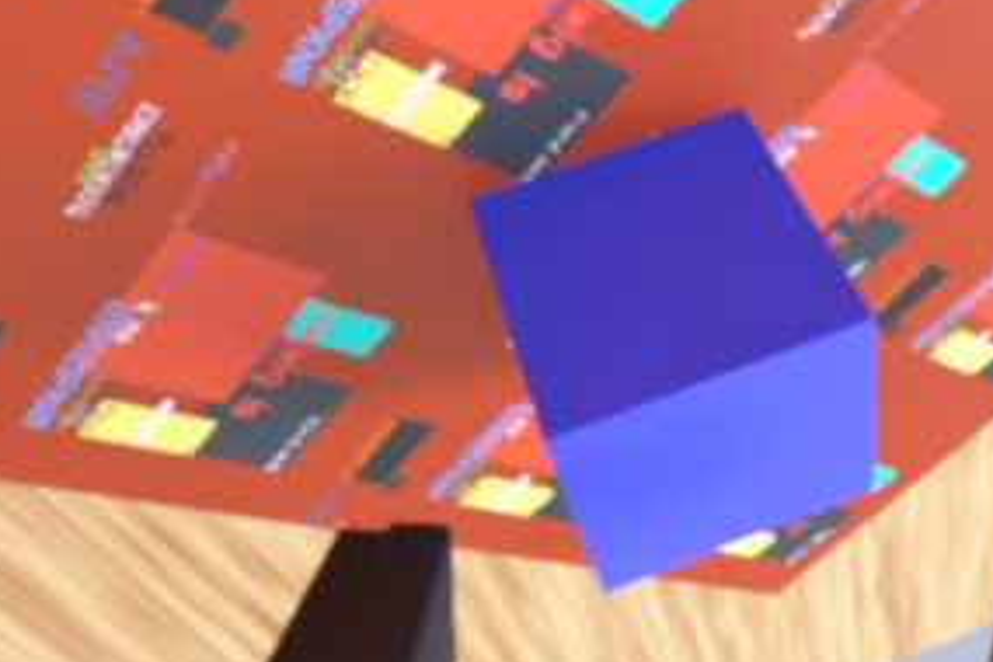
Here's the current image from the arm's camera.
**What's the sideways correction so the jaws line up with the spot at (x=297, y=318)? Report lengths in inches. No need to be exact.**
Left by 2 inches.

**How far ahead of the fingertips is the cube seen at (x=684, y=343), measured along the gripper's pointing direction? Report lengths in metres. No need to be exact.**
~0.01 metres.

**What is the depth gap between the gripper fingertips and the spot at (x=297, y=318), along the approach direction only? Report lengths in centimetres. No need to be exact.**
~3 centimetres.

